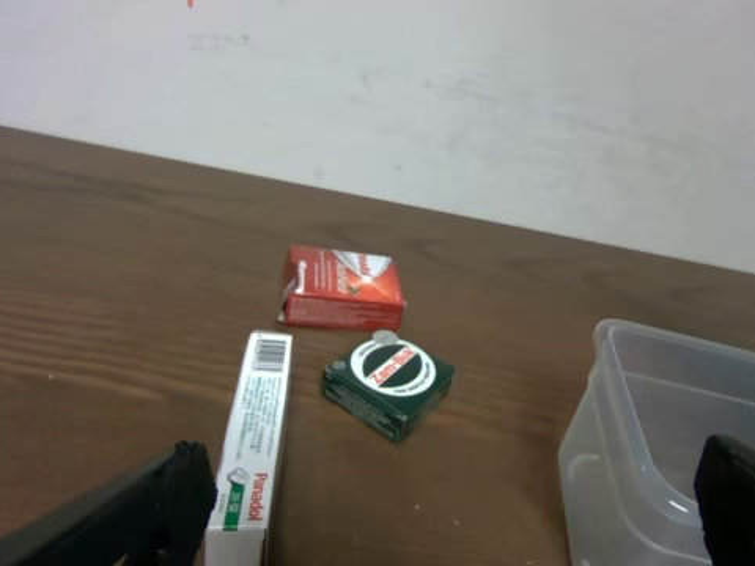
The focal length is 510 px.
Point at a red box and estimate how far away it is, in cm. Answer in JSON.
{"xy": [342, 285], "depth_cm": 38.5}
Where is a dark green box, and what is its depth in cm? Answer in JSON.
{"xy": [387, 382], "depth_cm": 31.9}
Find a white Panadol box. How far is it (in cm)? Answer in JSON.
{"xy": [252, 447], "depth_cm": 22.6}
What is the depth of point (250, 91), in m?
0.537
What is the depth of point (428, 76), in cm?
54.0
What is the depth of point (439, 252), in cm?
53.5
